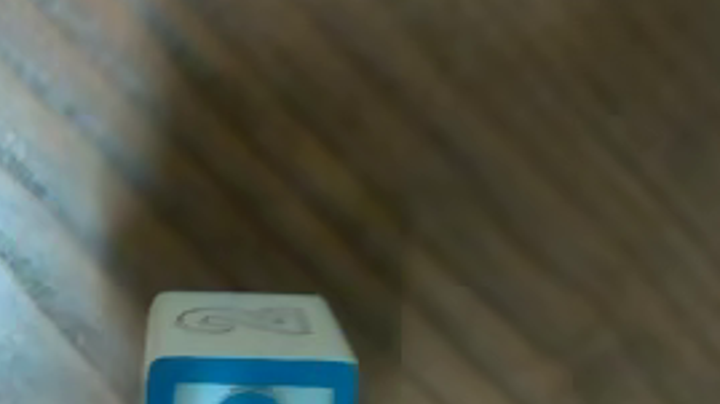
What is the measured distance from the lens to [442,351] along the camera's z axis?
159 mm

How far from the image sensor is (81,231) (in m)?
0.141

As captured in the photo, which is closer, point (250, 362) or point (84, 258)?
point (250, 362)

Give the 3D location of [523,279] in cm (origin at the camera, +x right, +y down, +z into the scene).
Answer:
(2.8, 1.4, 15.9)

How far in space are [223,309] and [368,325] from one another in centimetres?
2.9

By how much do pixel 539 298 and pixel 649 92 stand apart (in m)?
0.040

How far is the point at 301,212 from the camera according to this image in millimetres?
149

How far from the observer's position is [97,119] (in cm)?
13.8

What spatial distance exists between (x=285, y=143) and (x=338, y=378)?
0.140 feet

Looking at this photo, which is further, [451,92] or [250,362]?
[451,92]

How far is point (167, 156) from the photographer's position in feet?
0.466

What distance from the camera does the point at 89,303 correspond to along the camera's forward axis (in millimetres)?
144

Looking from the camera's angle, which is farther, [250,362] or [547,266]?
[547,266]

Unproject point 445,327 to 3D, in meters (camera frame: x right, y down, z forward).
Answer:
(0.015, 0.023, 0.158)

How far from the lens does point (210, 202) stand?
0.145 metres

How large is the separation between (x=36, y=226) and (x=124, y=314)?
0.021 meters

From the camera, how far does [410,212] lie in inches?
6.02

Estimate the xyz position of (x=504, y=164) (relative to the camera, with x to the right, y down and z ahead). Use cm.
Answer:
(2.4, -0.6, 15.4)

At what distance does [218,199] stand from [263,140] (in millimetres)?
12

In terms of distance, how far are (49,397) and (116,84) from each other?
5.6cm

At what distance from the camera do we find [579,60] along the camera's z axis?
153mm
